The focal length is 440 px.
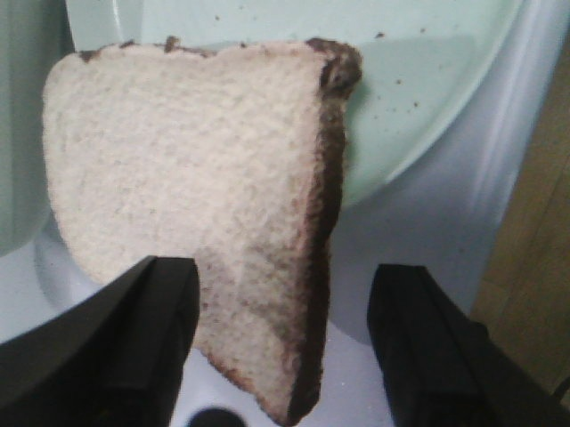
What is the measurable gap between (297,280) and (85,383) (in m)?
0.06

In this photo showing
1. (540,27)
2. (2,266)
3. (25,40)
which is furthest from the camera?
(2,266)

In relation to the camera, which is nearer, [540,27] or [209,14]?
[540,27]

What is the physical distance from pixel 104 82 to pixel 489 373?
0.476ft

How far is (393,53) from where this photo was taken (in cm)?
13.4

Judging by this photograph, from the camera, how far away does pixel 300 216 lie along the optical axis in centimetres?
11.5

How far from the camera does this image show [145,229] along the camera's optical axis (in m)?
0.16

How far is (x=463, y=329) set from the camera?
0.09 metres

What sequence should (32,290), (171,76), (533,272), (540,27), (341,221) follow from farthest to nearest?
1. (533,272)
2. (32,290)
3. (341,221)
4. (171,76)
5. (540,27)

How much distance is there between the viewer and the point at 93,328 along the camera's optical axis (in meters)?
0.08

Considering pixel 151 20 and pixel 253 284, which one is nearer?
pixel 253 284

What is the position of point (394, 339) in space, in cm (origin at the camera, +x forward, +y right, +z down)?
(9.5, 2.3, 3.1)

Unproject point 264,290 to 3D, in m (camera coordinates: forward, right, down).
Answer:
(0.127, -0.006, 0.028)

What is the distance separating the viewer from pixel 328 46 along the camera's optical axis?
10.5cm

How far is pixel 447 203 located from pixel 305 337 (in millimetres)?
61

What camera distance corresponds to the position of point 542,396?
0.07m

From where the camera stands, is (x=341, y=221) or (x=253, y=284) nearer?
(x=253, y=284)

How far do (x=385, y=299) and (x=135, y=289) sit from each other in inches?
2.26

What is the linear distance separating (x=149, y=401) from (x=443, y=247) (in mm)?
101

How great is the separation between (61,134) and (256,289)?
0.11 m

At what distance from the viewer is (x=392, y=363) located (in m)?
0.09

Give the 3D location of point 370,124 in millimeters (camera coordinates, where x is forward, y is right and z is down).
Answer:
(141, 27, -22)

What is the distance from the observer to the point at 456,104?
11.3 centimetres
